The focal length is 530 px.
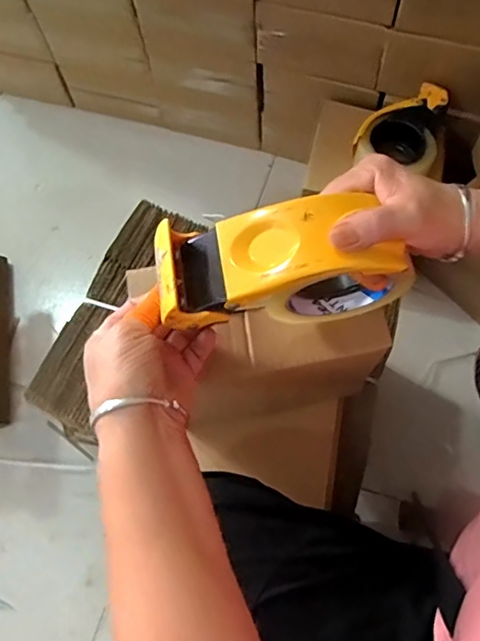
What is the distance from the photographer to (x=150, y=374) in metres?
0.332

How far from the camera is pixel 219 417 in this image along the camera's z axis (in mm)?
571

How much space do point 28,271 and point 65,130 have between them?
14.12 inches

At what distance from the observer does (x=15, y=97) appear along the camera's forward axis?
1191mm

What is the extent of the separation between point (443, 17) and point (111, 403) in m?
0.718

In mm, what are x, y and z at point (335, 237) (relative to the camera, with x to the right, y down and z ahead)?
(60, -51, 319)

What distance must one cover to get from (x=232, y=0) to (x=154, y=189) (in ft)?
1.268

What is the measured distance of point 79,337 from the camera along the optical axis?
67.8cm

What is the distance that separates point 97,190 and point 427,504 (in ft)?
2.822

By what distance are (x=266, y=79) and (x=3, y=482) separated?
31.19 inches

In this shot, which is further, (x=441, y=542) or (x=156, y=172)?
(x=156, y=172)

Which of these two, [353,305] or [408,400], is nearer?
[353,305]

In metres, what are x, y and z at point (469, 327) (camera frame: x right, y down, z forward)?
(0.408, 0.014, 0.898)

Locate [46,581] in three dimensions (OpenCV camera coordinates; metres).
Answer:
(-0.277, 0.381, 0.801)

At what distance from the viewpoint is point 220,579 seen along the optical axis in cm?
29.4

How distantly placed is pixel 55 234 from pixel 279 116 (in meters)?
0.492

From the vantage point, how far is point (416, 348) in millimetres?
878

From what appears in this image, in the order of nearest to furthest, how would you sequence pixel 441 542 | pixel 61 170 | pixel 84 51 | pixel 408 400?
pixel 441 542, pixel 408 400, pixel 84 51, pixel 61 170

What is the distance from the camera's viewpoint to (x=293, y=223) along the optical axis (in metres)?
0.337

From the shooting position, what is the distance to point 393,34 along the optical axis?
76.1 cm

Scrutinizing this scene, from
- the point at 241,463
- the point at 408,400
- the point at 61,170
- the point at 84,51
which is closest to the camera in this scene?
the point at 241,463

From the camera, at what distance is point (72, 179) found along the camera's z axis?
1133 mm

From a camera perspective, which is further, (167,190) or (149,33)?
(167,190)
